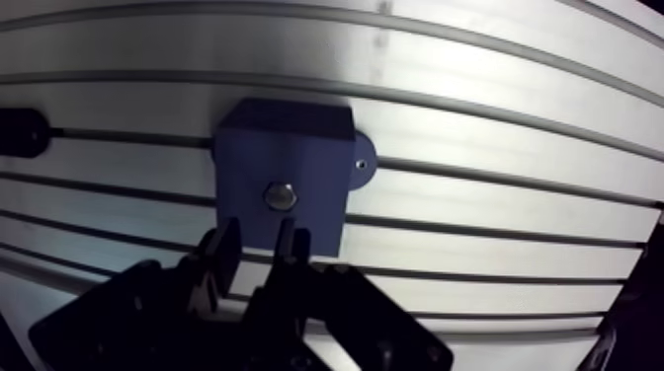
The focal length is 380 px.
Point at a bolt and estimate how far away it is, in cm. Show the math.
Location: (280, 196)
Endpoints: (264, 196), (296, 196)
Size in pixels = 296 - 264 = 32 px
Actual size: about 1.8 cm
Distance from the camera = focal length * actual size / size in pixels = 380 * 1.8 / 32 = 21.4 cm
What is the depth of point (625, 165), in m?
0.263
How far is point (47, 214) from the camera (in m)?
0.305
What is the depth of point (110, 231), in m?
0.318
